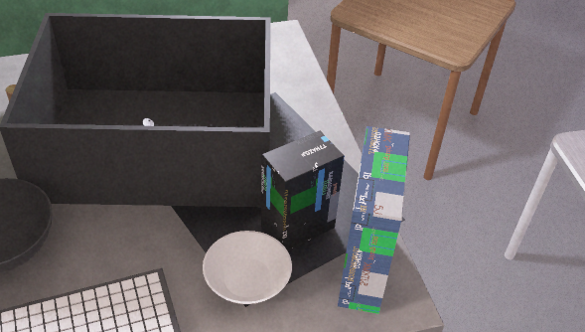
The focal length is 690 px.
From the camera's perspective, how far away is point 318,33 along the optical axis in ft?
9.023

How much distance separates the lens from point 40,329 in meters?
0.953

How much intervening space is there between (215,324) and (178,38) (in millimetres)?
539

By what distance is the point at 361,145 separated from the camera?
7.580ft

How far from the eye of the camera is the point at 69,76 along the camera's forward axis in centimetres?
131.1

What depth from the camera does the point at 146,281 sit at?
3.346ft

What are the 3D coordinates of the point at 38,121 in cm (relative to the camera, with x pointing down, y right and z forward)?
(-7.5, -43.0, 116.2)

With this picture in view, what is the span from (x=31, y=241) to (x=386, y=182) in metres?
0.568

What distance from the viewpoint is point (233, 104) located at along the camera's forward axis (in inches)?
52.03

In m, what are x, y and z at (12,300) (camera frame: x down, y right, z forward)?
(0.198, -0.411, 1.003)

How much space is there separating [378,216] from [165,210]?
0.420 meters

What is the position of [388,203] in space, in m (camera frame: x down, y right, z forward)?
(0.047, 0.122, 0.874)

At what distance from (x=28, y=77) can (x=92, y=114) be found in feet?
0.624

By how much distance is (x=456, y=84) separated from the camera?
193.8cm

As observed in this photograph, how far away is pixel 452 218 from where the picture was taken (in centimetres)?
210.5

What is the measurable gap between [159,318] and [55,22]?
583 millimetres

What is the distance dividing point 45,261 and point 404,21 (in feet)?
4.328

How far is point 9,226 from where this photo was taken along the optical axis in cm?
109.3
